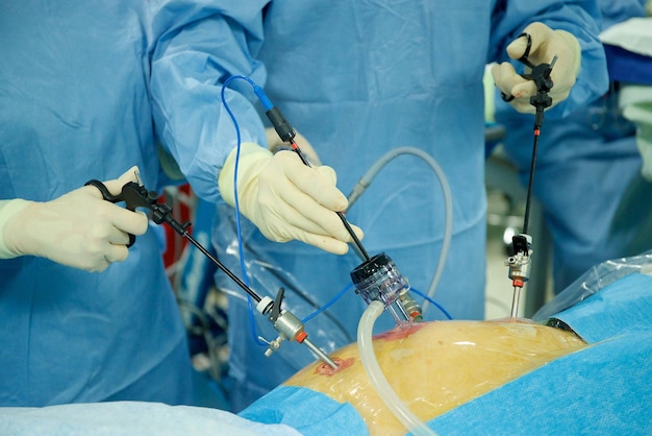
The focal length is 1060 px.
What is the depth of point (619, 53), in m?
1.754
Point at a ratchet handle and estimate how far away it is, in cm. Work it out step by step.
Pixel: (128, 197)
Edge pixels: (89, 180), (150, 208)
Apparent size = sqrt((150 - 89)^2 + (208 - 180)^2) = 67 px
Real size ≈ 7.7 cm
Depth = focal length * real size / apparent size = 1060 * 7.7 / 67 = 121.8 cm
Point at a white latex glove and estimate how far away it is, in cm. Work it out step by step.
Pixel: (287, 197)
Edge pixels: (226, 161), (360, 238)
Apparent size = sqrt((360 - 226)^2 + (238 - 161)^2) = 155 px
Real size ≈ 17.6 cm
Depth = focal length * real size / apparent size = 1060 * 17.6 / 155 = 120.4 cm
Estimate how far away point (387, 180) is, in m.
1.559
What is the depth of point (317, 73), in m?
1.496
